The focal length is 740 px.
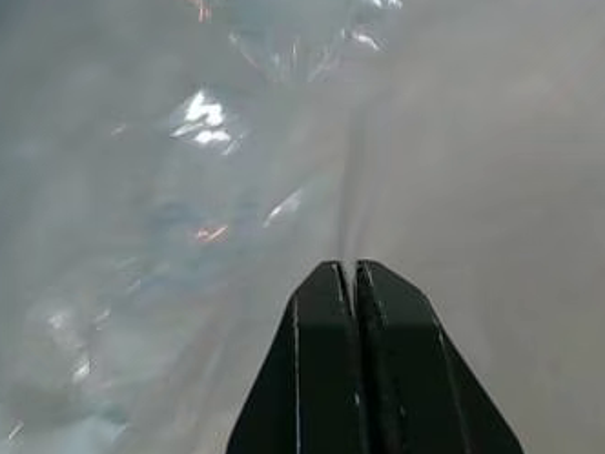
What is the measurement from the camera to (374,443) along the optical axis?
7.5 centimetres

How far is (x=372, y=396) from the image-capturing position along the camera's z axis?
0.076m

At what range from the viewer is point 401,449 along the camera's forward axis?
7.0 cm

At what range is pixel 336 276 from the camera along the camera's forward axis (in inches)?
3.87

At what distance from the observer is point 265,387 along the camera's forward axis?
3.18 inches

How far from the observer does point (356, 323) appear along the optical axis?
0.088m

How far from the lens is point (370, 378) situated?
7.8cm

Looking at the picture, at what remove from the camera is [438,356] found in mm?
79

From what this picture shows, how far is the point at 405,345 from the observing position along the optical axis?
0.080 metres
